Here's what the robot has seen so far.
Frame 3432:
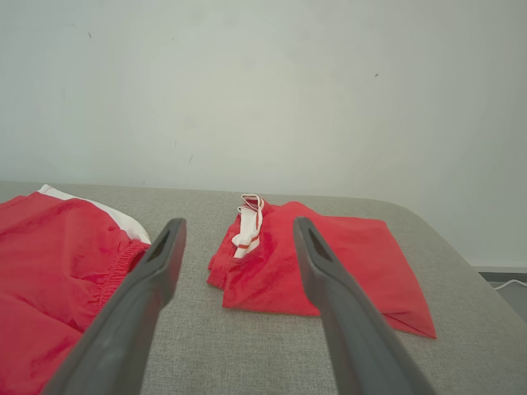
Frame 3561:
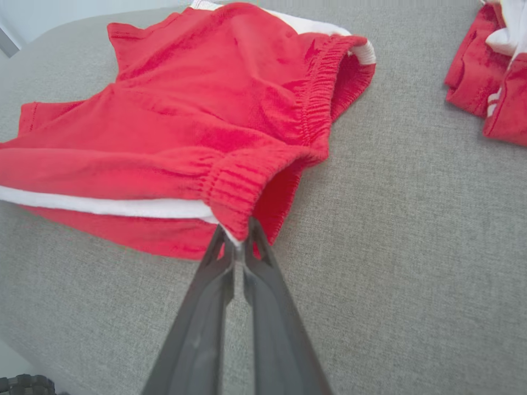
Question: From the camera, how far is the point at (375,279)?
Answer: About 0.140 m.

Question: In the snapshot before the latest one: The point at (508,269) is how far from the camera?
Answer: About 0.823 m.

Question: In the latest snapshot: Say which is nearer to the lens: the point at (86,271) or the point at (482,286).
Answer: The point at (482,286).

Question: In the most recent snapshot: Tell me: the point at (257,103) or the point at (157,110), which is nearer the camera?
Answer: The point at (257,103).

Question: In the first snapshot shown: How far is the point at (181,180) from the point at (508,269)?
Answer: About 0.980 m.

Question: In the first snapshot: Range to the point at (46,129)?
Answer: About 0.548 m.

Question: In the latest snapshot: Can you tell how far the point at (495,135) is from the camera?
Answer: About 0.150 m.

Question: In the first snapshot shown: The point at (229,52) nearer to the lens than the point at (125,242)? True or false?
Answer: False.

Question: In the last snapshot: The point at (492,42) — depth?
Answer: About 0.176 m.

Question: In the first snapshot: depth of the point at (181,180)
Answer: About 0.626 m.

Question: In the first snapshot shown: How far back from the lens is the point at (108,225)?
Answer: About 0.310 m.

